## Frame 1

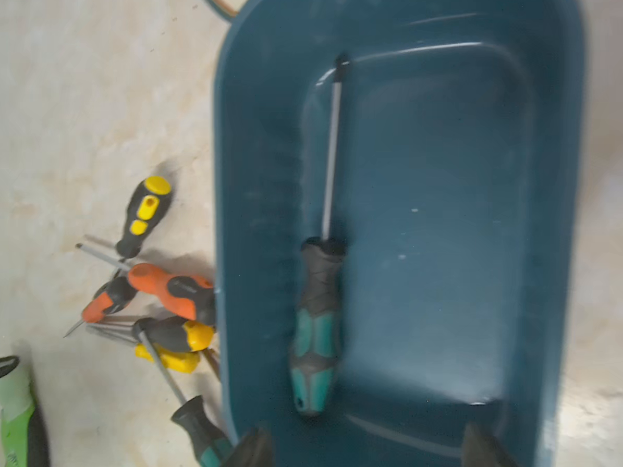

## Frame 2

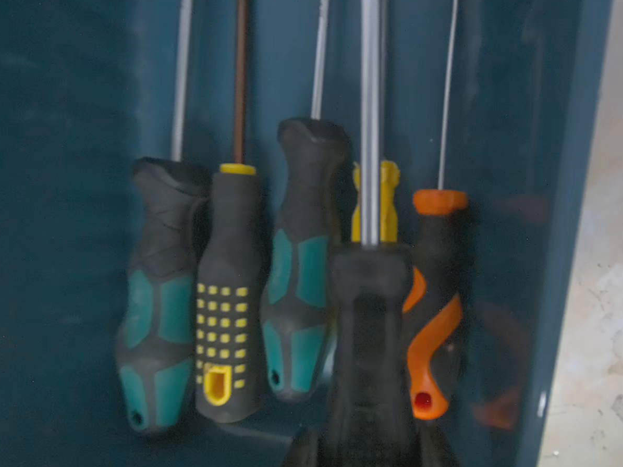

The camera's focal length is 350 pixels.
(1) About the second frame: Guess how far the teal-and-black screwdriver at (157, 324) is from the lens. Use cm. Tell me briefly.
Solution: Somewhere near 14.4 cm.
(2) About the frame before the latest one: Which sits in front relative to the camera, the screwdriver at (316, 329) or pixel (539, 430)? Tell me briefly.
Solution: Pixel (539, 430) is the nearer one.
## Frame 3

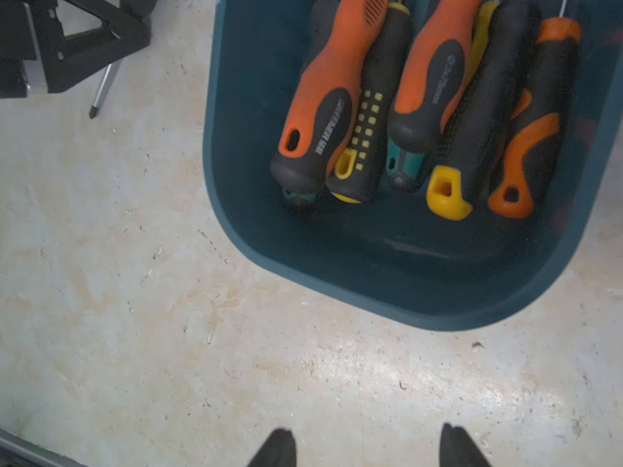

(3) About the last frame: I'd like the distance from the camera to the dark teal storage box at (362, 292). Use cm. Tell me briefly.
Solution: Maybe 14.4 cm.
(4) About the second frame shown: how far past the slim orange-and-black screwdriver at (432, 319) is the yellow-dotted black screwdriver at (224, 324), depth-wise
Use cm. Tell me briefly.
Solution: Close to 2.0 cm.
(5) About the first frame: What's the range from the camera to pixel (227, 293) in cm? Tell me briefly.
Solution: Roughly 20.4 cm.
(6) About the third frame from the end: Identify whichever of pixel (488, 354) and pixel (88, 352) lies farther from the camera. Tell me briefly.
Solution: Pixel (88, 352) is farther.
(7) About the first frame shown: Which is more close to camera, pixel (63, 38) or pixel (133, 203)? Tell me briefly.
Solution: Pixel (133, 203).
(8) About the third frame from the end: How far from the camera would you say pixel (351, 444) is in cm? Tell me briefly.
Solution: It's 21.4 cm away.
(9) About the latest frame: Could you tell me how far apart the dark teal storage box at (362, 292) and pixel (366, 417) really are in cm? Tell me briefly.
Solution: I get 11.5 cm.
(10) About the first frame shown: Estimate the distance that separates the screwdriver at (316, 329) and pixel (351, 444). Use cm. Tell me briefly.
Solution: Around 7.1 cm, point to point.
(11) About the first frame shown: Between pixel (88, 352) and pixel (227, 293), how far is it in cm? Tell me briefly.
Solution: About 29.8 cm apart.
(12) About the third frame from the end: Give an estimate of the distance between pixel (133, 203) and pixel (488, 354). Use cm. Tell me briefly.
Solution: approx 27.9 cm
